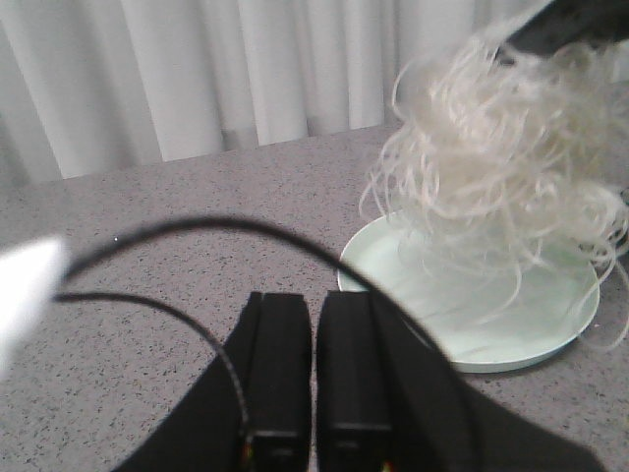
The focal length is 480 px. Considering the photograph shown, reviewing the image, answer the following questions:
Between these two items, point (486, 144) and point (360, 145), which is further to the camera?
point (360, 145)

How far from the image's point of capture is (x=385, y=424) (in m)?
0.08

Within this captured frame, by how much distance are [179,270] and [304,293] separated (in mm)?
123

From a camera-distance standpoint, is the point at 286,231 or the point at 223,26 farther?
the point at 223,26

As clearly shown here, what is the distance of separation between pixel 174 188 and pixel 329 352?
51.7 centimetres

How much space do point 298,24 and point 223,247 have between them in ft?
1.08

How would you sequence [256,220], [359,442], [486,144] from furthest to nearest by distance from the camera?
[256,220]
[486,144]
[359,442]

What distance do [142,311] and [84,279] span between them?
0.282ft

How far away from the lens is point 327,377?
8.7 centimetres

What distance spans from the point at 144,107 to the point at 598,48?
544mm

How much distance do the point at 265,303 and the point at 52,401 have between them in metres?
0.30

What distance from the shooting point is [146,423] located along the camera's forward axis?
303 mm

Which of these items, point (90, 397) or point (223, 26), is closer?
point (90, 397)

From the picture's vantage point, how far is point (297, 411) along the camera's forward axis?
0.245ft

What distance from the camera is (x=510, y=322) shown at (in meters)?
0.33

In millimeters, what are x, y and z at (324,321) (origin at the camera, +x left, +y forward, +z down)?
(-2, 105, 23)

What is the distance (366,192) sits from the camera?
503mm

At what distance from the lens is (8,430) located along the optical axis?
31.0 centimetres

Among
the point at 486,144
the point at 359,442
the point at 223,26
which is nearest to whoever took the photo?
the point at 359,442

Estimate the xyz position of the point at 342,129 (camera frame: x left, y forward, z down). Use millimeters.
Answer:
(-39, 693, -122)

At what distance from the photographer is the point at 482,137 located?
0.24 meters

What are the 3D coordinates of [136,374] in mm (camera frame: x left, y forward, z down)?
(125, 338, 111)

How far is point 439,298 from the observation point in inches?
14.12
